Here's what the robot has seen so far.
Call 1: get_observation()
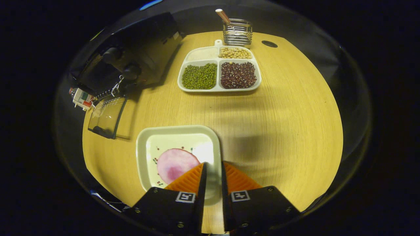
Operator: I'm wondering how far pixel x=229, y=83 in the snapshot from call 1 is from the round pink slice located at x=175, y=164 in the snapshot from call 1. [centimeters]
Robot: 18
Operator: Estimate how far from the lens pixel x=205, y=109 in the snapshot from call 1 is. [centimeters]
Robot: 18
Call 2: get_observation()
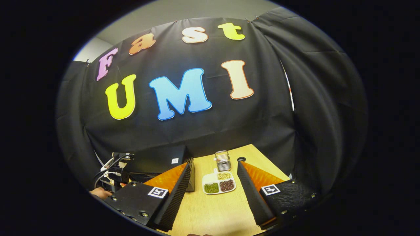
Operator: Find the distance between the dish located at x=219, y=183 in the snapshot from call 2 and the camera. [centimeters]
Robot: 43
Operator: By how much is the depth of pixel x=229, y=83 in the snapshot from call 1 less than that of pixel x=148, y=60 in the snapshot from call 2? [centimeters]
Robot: 33
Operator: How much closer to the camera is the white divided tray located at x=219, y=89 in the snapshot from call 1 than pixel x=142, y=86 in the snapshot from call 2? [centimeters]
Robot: 37
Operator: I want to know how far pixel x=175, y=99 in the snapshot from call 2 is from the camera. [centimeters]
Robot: 59
